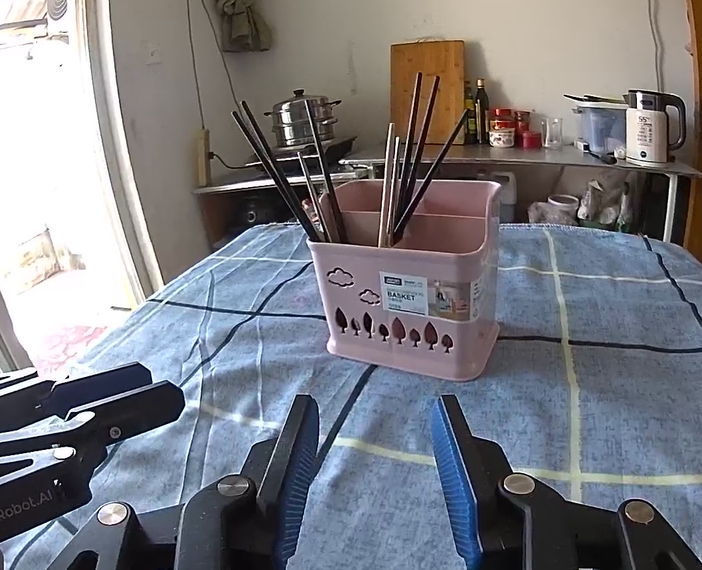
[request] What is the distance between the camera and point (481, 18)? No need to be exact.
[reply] 132 centimeters
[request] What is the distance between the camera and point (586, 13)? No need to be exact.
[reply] 114 centimeters
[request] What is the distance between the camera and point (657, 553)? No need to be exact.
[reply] 5 centimeters
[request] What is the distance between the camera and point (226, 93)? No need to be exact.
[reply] 162 centimeters
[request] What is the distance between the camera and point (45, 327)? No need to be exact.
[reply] 220 centimeters
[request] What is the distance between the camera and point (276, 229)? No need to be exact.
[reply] 75 centimeters
